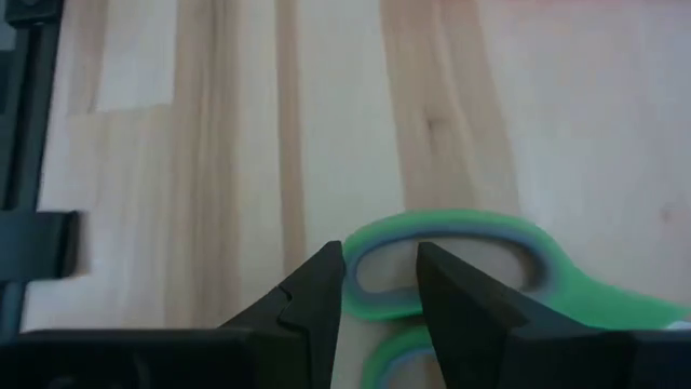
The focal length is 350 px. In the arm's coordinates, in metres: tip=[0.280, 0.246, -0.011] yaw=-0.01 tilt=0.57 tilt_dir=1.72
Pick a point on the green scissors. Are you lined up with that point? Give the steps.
Green scissors: at (570, 287)
Spot straight below the gripper: (380, 258)
Gap right in the picture: about 0.059 m
Gap up in the picture: about -0.009 m
Picture right, in the arm's axes = (cos(yaw), sin(yaw)) = (cos(-0.01), sin(-0.01)) = (1.000, -0.010)
Picture up, in the arm's axes = (-sin(yaw), cos(yaw)) = (0.010, 1.000)
Move = gap right * picture right + gap up * picture up = 0.059 * (1.000, -0.010) + (-0.009) * (0.010, 1.000) = (0.059, -0.010) m
New position = tip + move = (0.280, 0.246) + (0.059, -0.010) = (0.339, 0.236) m
Length of the move = sqrt(0.059^2 + (-0.010)^2) = 0.060 m
Lined up (within 0.02 m)? 0.060 >= 0.02, so no
